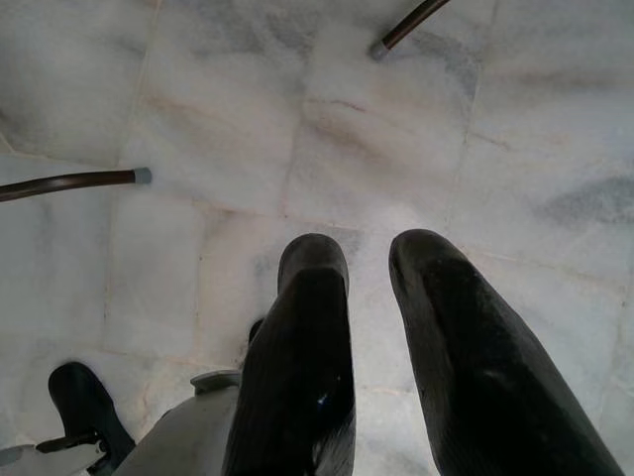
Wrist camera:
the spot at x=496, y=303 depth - 6.6 cm
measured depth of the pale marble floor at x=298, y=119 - 64.9 cm
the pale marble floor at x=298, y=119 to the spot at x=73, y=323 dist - 48.0 cm
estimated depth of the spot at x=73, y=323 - 62.9 cm
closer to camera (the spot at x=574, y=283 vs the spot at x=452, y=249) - the spot at x=452, y=249
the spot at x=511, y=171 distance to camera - 66.1 cm
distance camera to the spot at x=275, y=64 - 64.9 cm
